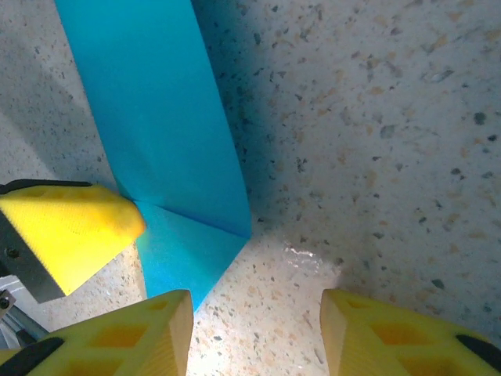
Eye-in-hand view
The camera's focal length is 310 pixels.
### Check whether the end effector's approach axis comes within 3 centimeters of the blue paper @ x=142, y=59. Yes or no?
no

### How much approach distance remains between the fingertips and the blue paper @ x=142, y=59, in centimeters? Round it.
5 centimeters

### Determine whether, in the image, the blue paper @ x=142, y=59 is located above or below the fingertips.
above

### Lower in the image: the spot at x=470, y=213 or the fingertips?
the fingertips

